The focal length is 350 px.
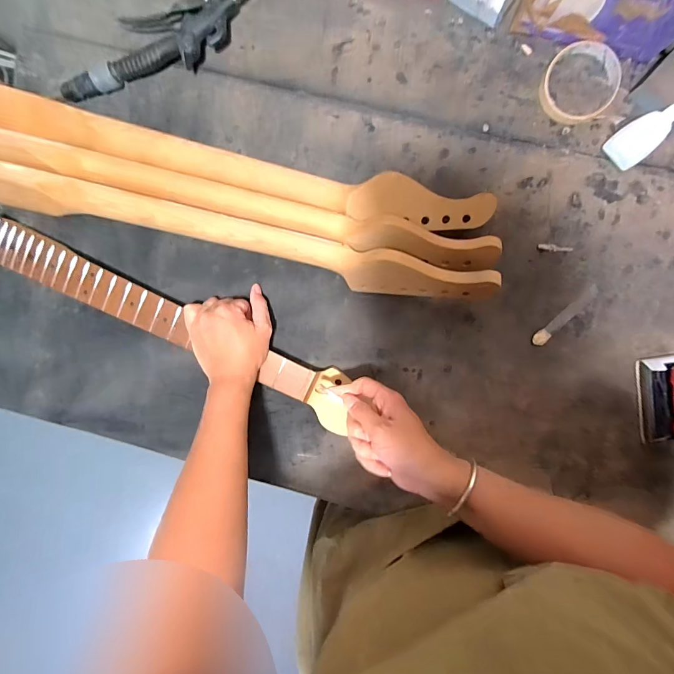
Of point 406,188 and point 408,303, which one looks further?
point 408,303

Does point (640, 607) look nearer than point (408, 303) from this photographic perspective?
Yes

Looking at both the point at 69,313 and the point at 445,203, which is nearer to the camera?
the point at 445,203

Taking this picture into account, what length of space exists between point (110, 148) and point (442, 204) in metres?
0.413

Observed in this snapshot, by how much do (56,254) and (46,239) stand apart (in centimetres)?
2.6

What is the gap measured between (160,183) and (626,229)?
571mm

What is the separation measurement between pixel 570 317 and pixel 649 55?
305 millimetres

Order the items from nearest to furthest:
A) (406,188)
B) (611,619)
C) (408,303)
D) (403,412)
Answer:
(611,619) < (403,412) < (406,188) < (408,303)

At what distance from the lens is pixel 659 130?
0.391 m

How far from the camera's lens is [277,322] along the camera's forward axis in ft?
1.549

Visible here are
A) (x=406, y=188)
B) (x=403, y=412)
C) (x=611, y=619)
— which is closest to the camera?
(x=611, y=619)

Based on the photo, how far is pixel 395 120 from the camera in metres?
0.433

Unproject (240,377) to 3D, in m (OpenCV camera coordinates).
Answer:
(-0.114, 0.048, 0.409)

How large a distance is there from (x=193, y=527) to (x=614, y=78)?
2.135ft

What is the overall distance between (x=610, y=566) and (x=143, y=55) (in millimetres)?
708

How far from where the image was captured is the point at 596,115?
0.406 metres

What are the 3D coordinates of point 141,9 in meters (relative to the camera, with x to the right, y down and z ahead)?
(-0.246, -0.413, 0.436)

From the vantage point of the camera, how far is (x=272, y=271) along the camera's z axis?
18.31 inches

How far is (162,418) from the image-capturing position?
0.492 m

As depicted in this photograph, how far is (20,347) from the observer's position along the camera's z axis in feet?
1.643

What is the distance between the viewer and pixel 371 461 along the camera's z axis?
0.369 metres

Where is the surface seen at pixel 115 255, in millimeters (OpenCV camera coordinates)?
(-306, -112, 477)

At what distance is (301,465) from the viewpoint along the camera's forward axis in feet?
1.596
